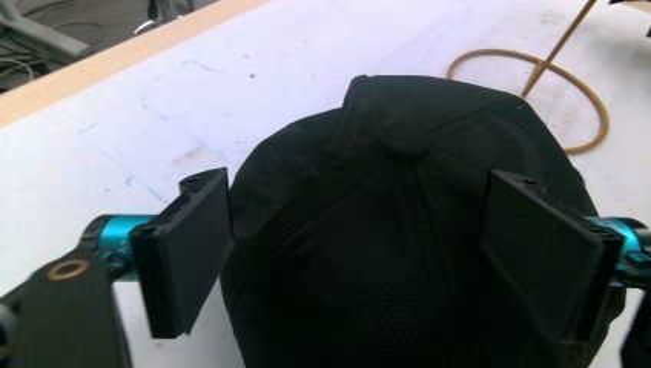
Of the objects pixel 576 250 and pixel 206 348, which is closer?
pixel 576 250

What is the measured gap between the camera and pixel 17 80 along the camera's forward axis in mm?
1163

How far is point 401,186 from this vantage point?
4.05 inches

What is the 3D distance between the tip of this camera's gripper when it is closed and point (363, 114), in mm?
37

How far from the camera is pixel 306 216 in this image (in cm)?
10.5

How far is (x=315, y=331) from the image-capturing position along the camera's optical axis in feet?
0.32

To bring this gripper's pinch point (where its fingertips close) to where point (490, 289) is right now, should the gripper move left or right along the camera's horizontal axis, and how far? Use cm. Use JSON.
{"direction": "right", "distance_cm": 3.6}

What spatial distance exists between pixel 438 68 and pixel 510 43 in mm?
125

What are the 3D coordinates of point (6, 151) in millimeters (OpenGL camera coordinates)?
(-229, 24, -238)

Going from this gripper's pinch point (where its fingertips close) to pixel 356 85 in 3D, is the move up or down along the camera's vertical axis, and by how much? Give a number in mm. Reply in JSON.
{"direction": "up", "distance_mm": 53}

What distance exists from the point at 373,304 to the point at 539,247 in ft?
0.14

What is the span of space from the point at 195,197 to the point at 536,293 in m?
0.08

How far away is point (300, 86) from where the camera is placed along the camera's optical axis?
1.032 feet

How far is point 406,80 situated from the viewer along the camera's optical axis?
0.15 metres

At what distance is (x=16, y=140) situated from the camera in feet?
0.80

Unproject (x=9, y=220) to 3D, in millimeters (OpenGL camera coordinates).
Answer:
(-198, -23, -207)

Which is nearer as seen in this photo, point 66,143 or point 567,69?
point 66,143

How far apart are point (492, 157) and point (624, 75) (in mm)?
417

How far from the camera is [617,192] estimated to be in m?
0.27

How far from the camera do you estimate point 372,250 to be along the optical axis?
0.10 meters

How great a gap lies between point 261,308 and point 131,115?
0.772 ft

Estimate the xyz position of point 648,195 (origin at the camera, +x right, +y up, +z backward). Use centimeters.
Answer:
(26.6, -0.9, -27.3)

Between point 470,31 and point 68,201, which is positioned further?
point 470,31

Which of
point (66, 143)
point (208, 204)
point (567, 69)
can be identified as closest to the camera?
point (208, 204)

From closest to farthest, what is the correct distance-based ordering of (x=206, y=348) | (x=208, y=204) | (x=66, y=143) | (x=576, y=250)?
(x=576, y=250)
(x=208, y=204)
(x=206, y=348)
(x=66, y=143)

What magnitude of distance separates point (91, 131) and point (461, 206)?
0.908 feet

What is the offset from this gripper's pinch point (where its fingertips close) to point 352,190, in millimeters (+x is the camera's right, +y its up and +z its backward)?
(-1, 5, 8)
